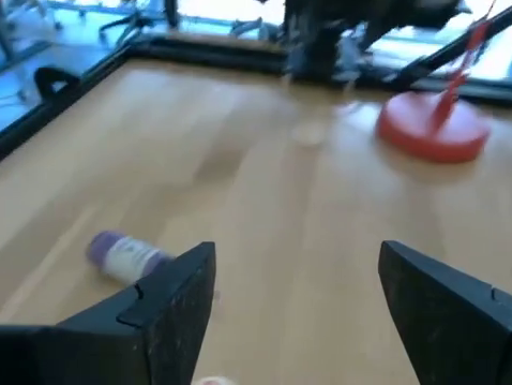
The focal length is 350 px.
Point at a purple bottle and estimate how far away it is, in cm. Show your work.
Location: (122, 255)
Endpoints: (117, 279), (137, 239)
Size in pixels = √((137 - 117)² + (279 - 239)²) = 45 px
Physical size ≈ 3.7 cm
Distance from the camera = focal length · physical size / size in pixels = 350 · 3.7 / 45 = 28.8 cm
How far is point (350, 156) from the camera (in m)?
0.462
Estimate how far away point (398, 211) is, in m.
0.390
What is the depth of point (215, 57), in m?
0.647
